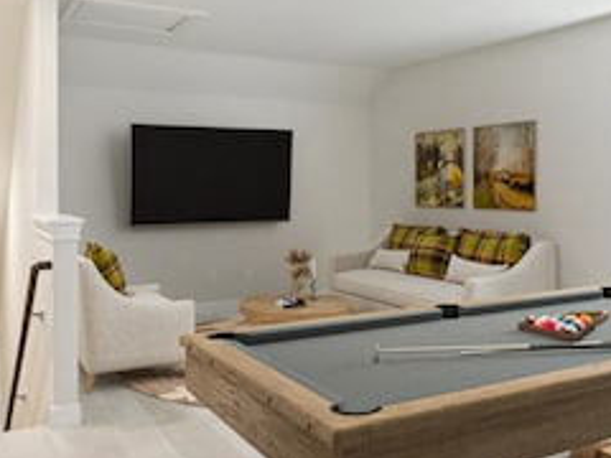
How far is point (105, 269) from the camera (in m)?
4.512
